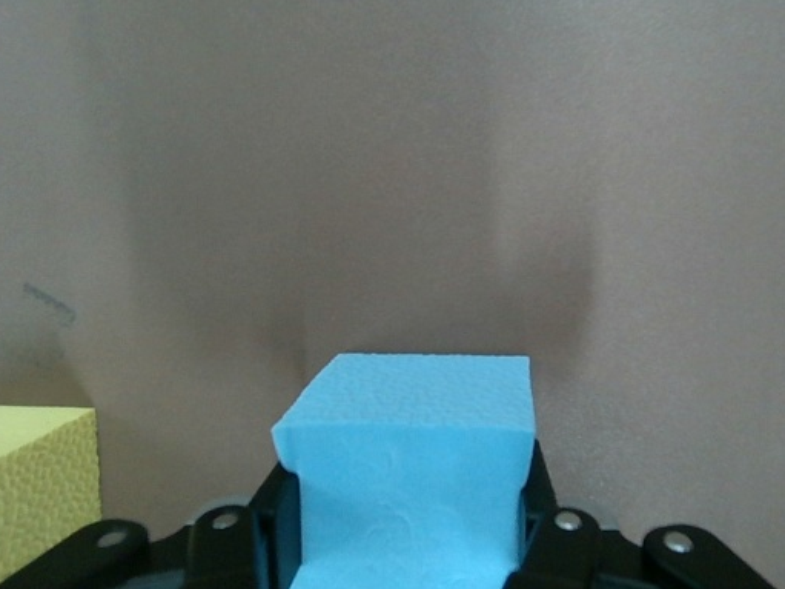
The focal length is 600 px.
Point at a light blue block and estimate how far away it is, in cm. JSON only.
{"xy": [407, 449], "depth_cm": 13.0}
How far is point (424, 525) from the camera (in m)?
0.13
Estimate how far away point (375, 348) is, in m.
0.19
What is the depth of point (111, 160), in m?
0.19
